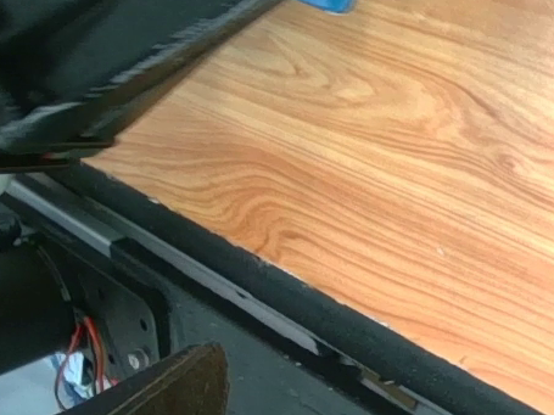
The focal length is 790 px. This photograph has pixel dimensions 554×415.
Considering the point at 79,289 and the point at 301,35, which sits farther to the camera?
the point at 79,289

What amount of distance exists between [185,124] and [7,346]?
0.557 feet

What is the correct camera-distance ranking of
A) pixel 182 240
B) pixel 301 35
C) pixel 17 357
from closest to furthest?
pixel 301 35
pixel 182 240
pixel 17 357

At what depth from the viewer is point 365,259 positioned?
270 mm

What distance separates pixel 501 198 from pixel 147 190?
0.20m

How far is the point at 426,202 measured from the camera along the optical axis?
0.783 ft

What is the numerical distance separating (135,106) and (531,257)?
0.398ft

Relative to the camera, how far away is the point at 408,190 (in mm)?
244

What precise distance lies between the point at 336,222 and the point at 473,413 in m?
0.08

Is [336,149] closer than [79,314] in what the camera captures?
Yes

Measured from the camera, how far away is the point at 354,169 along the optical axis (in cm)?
26.2

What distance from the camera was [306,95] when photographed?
0.27m

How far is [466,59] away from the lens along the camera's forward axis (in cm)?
21.2

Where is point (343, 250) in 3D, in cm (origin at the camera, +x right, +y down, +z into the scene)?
(2.4, 1.5, 27.7)

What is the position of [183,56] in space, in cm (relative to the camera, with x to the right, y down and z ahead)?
(-2.3, -4.0, 22.6)

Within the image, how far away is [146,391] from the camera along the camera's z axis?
0.12 meters

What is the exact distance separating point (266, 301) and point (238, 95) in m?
0.09

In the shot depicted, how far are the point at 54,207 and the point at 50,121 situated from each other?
253 millimetres

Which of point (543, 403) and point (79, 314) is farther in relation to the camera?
point (79, 314)

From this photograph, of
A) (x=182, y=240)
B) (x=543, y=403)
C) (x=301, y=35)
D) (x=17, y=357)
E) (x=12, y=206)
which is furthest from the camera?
(x=12, y=206)

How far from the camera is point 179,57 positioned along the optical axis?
0.22 meters

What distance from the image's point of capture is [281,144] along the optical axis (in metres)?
0.29

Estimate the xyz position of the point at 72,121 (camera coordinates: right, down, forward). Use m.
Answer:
(-0.051, -0.022, 0.221)
